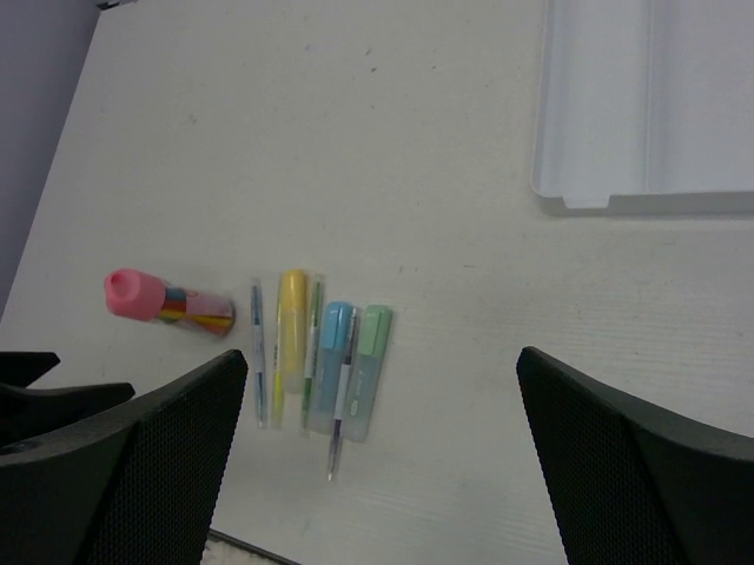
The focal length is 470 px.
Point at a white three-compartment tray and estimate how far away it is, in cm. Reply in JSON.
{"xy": [645, 123], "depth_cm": 36.2}
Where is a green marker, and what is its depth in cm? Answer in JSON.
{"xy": [315, 299], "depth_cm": 44.9}
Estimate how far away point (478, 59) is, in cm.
44.3
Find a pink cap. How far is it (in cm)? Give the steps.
Pixel: (134, 293)
Edge pixels: (128, 316), (139, 271)
Span in pixels = sqrt((139 - 128)^2 + (316 - 271)^2) = 46 px
Physical span ≈ 4.0 cm
Distance = focal length * physical span / span in pixels = 470 * 4.0 / 46 = 40.9 cm
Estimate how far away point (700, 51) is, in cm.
35.7
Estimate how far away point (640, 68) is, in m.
0.373
